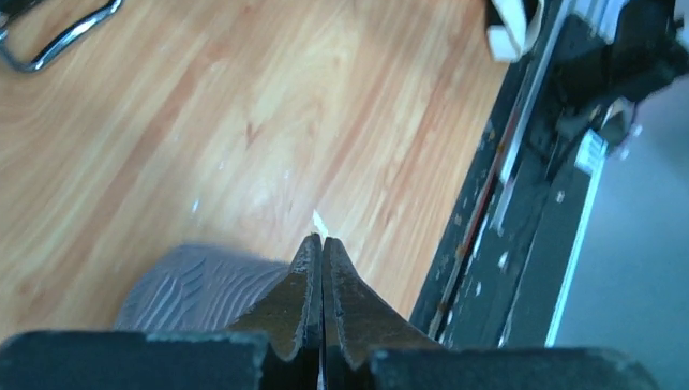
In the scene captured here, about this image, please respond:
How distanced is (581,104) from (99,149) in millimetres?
483

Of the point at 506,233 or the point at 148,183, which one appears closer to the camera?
the point at 148,183

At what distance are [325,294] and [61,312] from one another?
11.35 inches

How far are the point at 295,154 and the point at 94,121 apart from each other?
0.16 m

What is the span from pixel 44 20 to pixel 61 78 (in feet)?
0.15

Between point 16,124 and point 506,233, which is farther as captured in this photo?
point 506,233

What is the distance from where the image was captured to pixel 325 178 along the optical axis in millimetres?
405

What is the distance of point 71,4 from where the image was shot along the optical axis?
1.103ft

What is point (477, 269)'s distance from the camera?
46.0 cm

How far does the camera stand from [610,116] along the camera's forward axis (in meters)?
0.56

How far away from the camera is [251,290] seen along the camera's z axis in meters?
0.33

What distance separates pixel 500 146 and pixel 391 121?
136 mm

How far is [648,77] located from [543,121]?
10.8 centimetres

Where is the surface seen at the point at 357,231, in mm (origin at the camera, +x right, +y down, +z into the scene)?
(11, 32, 410)

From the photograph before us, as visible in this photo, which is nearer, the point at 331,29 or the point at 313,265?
the point at 313,265

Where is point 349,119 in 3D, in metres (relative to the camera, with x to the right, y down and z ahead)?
(0.005, -0.069, 0.424)

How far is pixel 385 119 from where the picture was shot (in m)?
0.44

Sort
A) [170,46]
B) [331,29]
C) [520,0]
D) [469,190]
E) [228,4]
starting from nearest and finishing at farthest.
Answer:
[170,46], [228,4], [331,29], [469,190], [520,0]

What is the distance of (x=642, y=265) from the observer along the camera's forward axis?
55.8 cm

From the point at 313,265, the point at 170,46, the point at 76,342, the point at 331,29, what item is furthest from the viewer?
the point at 331,29

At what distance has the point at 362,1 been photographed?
449 millimetres

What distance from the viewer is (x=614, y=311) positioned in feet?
1.73

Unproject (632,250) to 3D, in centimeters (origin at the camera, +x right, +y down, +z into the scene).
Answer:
(34.0, 6.5, 55.6)
